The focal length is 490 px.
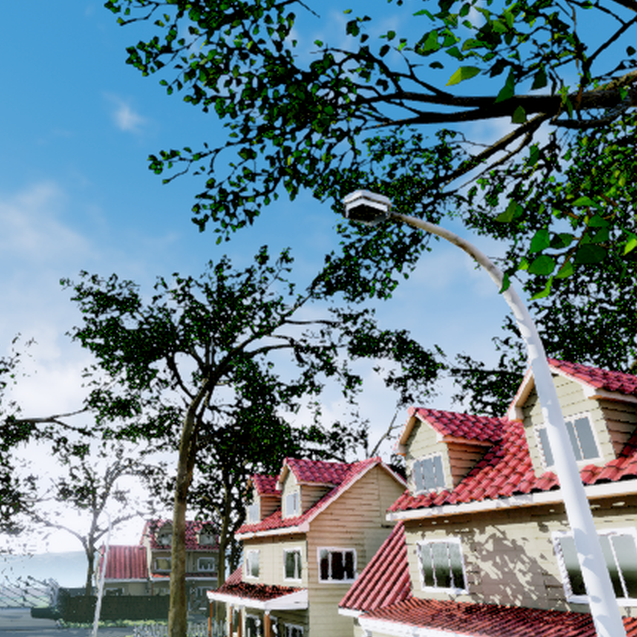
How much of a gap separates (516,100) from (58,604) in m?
71.5

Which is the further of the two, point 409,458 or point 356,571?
point 356,571

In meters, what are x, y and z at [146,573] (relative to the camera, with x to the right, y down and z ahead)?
(-19.81, 28.80, 55.01)

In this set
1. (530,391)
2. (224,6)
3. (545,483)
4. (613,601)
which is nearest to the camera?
(613,601)

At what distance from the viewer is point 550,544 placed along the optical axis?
1230 centimetres

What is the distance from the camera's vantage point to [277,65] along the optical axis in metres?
8.10

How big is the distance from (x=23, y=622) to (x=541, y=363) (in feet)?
189

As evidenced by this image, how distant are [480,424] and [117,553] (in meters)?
54.0

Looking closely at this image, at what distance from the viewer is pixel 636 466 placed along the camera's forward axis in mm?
10640

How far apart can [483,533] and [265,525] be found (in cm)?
1463

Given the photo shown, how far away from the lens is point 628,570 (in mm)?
10818

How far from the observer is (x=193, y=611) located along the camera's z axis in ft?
176

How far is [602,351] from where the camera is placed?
103 feet

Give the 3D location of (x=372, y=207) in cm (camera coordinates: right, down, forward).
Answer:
(58, -125, 552)

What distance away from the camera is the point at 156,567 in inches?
2171

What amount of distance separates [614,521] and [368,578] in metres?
11.7

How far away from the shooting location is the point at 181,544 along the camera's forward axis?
33801 mm

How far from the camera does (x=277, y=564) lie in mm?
24307

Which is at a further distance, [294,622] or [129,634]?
[129,634]

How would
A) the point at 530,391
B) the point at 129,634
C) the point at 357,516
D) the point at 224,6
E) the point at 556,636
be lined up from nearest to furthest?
1. the point at 224,6
2. the point at 556,636
3. the point at 530,391
4. the point at 357,516
5. the point at 129,634

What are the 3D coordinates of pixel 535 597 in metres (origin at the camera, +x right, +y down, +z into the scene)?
(5.01, 6.56, 12.42)

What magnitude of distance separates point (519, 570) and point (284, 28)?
13.1m
